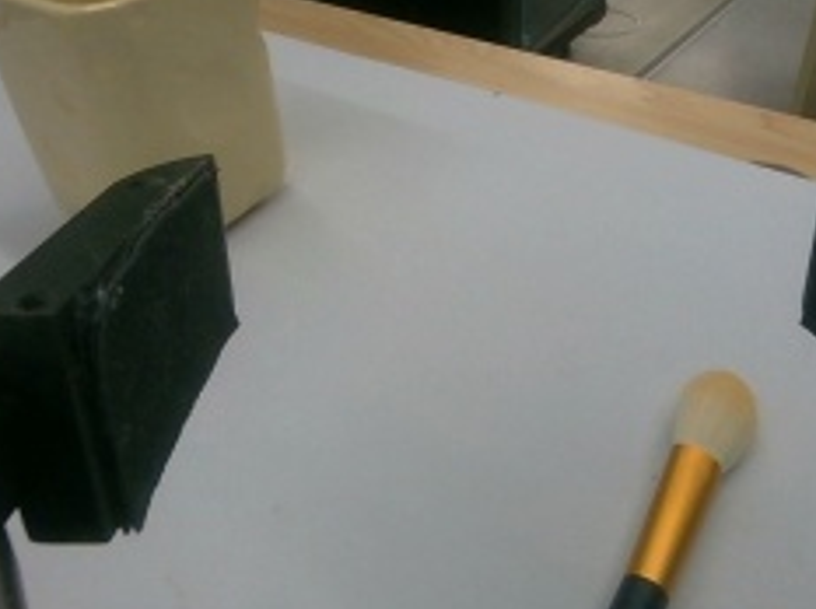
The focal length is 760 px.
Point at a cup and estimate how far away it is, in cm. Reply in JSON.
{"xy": [117, 15], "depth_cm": 25.4}
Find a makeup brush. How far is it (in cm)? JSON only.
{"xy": [716, 404], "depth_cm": 23.0}
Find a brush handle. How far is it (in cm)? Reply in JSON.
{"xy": [639, 607], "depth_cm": 18.4}
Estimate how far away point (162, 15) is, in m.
0.266
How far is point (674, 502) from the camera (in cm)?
20.7
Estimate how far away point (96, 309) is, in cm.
6.8
